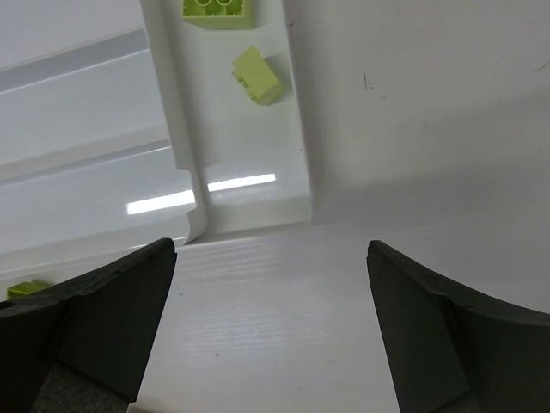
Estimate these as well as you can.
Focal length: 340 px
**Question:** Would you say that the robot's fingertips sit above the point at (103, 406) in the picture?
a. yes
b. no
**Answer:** a

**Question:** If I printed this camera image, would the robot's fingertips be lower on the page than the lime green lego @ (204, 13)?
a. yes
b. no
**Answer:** a

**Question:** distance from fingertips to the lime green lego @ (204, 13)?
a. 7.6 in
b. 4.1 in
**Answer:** a

